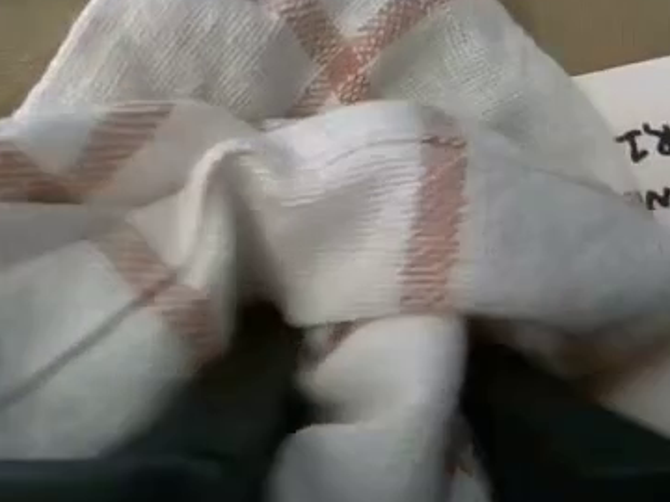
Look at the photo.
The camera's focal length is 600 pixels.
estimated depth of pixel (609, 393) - 9.6 centimetres
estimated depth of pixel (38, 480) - 3.4 centimetres
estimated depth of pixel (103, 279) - 8.9 centimetres
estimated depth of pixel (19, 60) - 14.8 centimetres
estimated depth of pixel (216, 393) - 7.3 centimetres
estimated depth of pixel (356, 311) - 8.8 centimetres
